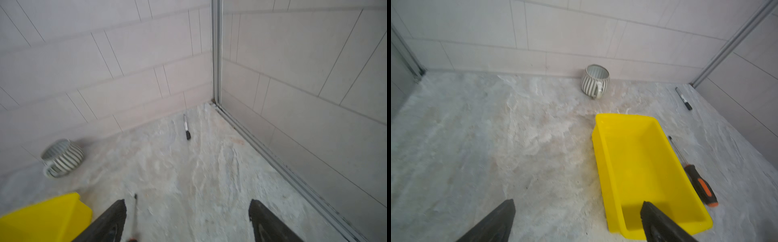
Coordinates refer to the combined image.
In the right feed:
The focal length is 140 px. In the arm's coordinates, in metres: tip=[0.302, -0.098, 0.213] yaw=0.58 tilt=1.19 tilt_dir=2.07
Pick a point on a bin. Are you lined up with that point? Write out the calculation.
Bin: at (602, 159)
Where the gripper would land if it went straight down: (561, 229)
Error right in the image: about 0.073 m
Error up in the image: about 0.109 m
Image right, in the arm's axes = (cos(yaw), sin(yaw)) = (cos(0.58), sin(0.58)) = (0.836, 0.548)
Image up, in the arm's axes = (-sin(yaw), cos(yaw)) = (-0.548, 0.836)
Move = error right * image right + error up * image up = 0.073 * (0.836, 0.548) + 0.109 * (-0.548, 0.836) = (0.001, 0.131) m
Goal = tip + move = (0.302, -0.098) + (0.001, 0.131) = (0.303, 0.033) m
Length of the move = sqrt(0.001^2 + 0.131^2) = 0.131 m
Lined up (within 0.02 m)? 0.131 >= 0.02, so no
